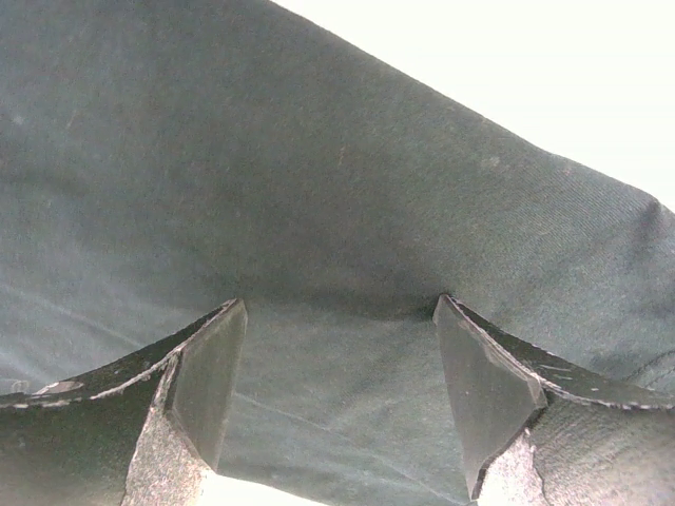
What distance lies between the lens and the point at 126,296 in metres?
0.16

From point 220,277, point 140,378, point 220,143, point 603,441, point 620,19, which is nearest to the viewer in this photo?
point 603,441

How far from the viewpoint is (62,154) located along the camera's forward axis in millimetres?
132

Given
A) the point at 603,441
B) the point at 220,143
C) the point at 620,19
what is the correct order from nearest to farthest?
the point at 603,441 < the point at 620,19 < the point at 220,143

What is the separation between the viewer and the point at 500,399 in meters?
0.09

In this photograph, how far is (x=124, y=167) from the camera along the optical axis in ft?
0.43

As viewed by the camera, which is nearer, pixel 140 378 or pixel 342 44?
pixel 140 378

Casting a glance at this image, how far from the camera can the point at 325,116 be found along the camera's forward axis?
119 mm

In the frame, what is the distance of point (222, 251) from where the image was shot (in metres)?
0.15

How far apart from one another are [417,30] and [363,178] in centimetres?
4.3

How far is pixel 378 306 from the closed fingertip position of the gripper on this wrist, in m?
0.01

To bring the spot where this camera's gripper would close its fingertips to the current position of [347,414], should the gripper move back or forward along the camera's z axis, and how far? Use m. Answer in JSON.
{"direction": "forward", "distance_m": 0.031}

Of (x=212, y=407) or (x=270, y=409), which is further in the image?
(x=270, y=409)

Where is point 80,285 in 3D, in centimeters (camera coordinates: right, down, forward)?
(-10.3, 1.2, 16.1)

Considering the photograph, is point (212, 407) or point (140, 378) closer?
point (140, 378)

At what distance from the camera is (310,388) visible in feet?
0.57

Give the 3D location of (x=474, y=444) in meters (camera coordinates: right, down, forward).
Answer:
(0.034, 0.049, 0.107)

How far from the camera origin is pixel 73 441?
5.5 cm

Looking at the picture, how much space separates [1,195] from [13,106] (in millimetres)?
36

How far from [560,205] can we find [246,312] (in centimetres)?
11.0

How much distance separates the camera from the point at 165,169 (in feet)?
0.43

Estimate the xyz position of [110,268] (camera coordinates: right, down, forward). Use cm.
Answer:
(-8.8, 0.5, 15.4)

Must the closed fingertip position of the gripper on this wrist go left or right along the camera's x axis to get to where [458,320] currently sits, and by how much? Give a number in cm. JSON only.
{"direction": "right", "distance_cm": 3.6}

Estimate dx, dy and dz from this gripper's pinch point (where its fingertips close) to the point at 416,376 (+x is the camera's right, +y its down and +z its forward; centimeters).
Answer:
(3.1, 3.0, 1.5)

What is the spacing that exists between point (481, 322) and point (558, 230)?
0.04 meters

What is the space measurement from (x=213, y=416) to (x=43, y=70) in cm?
11.1
